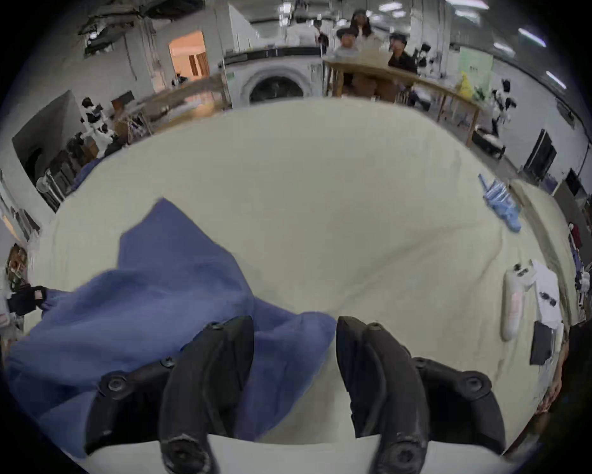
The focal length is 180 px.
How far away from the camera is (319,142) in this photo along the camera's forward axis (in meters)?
0.338

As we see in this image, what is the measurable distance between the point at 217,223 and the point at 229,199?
1.80 inches

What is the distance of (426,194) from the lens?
243mm

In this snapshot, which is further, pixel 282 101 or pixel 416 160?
pixel 282 101

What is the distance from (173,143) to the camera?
436 mm

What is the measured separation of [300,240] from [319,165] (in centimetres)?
15.5

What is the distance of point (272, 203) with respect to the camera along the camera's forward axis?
23.6 centimetres

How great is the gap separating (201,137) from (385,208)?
1.653 ft

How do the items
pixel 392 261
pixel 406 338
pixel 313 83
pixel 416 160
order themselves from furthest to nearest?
pixel 313 83, pixel 416 160, pixel 392 261, pixel 406 338

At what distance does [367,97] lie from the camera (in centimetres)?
117.4

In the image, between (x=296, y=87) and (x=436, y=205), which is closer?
(x=436, y=205)

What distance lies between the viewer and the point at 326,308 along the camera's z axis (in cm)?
15.6

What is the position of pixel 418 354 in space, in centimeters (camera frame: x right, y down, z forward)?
(11.6, 11.0, 12.0)

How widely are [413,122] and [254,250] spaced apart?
0.677 meters

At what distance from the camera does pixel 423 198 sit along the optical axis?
237mm

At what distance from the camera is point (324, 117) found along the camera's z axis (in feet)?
1.432

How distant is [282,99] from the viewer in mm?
968

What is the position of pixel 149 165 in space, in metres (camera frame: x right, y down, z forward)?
(-0.404, -0.200, 0.367)

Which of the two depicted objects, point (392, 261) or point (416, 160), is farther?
point (416, 160)

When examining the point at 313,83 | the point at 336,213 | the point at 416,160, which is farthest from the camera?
the point at 313,83

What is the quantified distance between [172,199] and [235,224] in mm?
149

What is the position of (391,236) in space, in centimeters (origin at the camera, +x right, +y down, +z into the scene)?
(11.4, 0.0, 19.8)

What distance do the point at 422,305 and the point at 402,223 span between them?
107 millimetres
